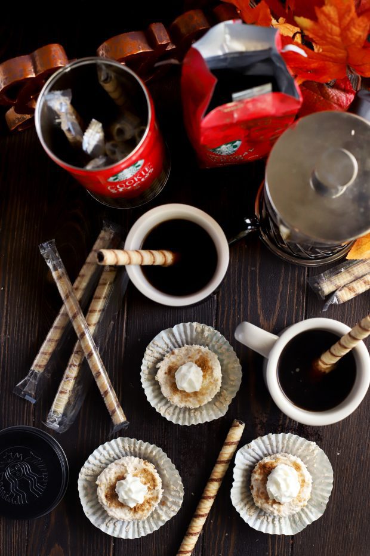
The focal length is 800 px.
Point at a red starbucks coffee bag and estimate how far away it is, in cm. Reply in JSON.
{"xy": [236, 93], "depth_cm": 58.3}
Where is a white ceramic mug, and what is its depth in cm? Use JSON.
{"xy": [171, 215], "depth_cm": 68.1}
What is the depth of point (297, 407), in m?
0.67
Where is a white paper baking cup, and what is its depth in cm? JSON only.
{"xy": [108, 458], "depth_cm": 71.5}
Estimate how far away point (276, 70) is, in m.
0.59
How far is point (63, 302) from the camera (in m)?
0.71
